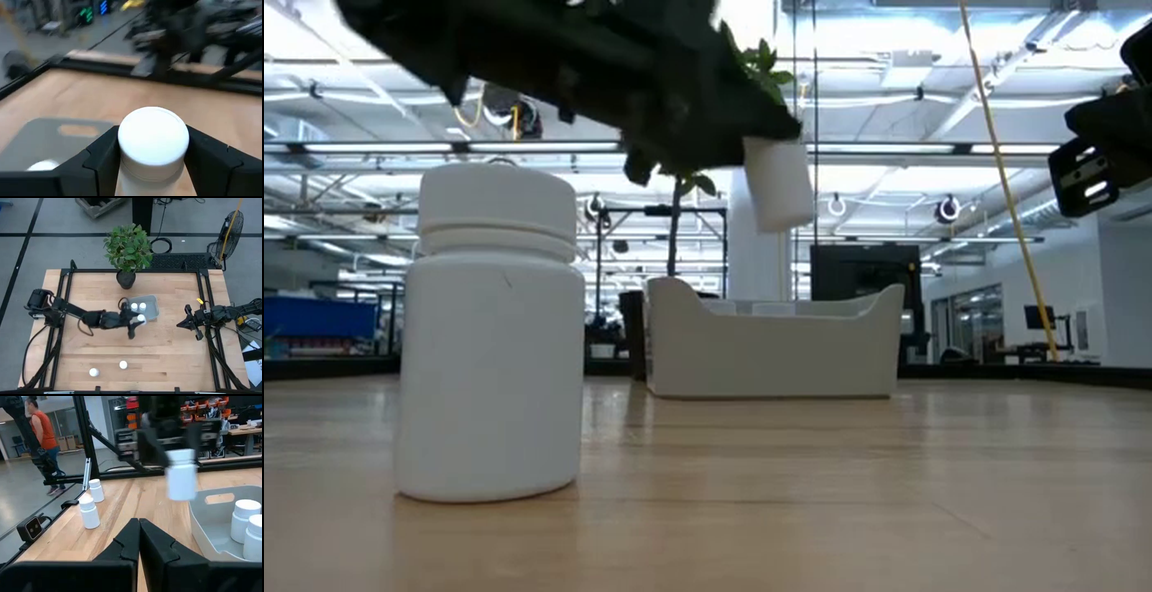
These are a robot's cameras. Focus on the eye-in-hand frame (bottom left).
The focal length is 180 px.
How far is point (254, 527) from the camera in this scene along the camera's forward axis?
0.842 feet

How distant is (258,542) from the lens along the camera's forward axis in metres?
0.252

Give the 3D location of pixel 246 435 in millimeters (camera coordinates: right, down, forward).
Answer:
(1408, -712, 2234)

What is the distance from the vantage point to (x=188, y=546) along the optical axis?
33.6 cm

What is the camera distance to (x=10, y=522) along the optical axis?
7.570ft

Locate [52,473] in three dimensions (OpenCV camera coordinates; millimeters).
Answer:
(-382, -102, 835)

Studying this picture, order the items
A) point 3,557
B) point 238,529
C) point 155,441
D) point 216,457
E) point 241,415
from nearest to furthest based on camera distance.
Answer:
point 155,441 < point 238,529 < point 3,557 < point 216,457 < point 241,415

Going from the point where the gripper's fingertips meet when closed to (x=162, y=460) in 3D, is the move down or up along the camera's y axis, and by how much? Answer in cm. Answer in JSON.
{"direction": "up", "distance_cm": 6.9}

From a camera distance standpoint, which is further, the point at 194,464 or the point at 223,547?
the point at 223,547

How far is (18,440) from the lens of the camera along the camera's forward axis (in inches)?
185.28

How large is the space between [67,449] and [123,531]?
17.123ft

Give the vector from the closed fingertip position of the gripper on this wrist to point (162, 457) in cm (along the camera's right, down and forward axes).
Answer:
(4.2, -7.1, 14.8)

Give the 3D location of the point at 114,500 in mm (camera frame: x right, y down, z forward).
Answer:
(-55, 22, 565)

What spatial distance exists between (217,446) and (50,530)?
0.425 metres

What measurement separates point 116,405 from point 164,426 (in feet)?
15.760

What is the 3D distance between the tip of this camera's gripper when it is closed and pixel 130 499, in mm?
448

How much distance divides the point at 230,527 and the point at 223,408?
2109 millimetres

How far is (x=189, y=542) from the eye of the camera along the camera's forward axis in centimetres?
34.4

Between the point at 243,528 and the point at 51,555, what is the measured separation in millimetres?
362

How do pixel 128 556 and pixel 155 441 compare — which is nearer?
pixel 128 556

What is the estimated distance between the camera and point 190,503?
34.8 cm

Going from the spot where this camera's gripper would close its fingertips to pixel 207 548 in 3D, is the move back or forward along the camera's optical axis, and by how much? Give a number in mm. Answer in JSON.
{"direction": "forward", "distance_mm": 161}

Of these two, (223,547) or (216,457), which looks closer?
(223,547)

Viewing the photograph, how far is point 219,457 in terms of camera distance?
2180mm

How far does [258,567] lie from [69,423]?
5214 mm

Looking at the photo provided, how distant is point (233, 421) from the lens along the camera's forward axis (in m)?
3.302

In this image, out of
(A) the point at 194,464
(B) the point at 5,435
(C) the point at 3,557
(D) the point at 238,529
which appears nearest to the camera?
(A) the point at 194,464
